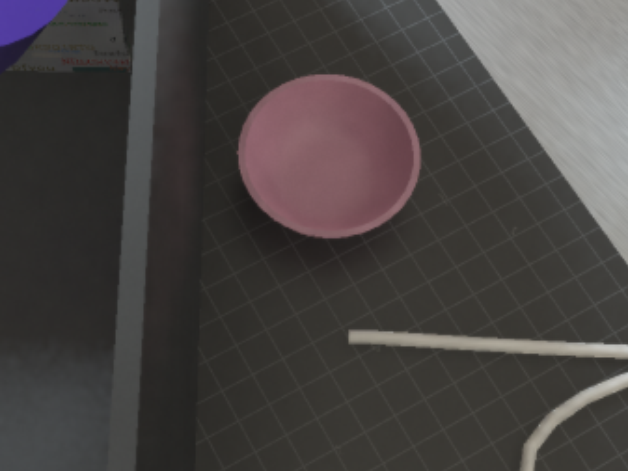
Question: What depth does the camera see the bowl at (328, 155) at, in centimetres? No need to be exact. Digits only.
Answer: 48

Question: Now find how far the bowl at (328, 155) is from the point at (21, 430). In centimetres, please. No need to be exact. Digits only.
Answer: 18

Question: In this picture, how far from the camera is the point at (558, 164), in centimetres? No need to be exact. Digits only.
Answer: 49

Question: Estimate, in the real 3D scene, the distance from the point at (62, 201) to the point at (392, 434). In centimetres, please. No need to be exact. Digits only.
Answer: 18

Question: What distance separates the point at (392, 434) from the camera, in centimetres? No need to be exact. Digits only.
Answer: 43

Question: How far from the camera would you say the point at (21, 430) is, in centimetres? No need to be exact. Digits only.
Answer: 42

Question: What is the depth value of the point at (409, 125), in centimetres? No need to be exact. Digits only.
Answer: 46

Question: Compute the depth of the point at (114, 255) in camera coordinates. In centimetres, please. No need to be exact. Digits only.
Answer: 45

